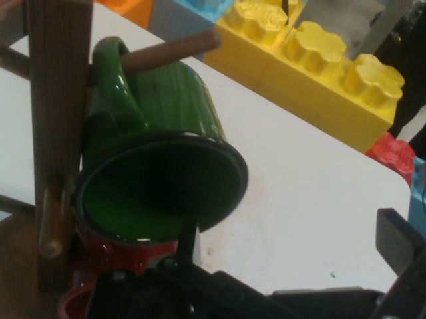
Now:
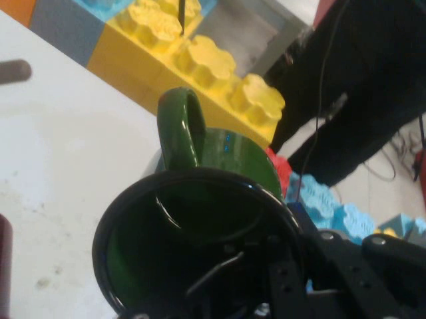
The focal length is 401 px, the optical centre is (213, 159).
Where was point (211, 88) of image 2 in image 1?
[322, 73]
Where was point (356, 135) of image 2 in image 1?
out of view
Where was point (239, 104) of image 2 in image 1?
[353, 87]
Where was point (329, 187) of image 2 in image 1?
out of view
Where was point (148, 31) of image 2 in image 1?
[254, 25]
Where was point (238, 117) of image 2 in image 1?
[354, 100]
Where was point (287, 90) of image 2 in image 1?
[405, 67]
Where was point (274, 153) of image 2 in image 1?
[394, 137]
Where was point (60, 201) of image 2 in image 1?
hidden
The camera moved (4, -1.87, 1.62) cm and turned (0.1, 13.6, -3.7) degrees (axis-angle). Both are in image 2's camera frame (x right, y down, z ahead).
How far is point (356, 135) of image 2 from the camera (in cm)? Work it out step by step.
Match in image 1: out of view, so can't triangulate
Estimated depth ≈ 104.8 cm
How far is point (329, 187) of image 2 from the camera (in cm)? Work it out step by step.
Match in image 1: out of view, so can't triangulate
Estimated depth ≈ 120.3 cm
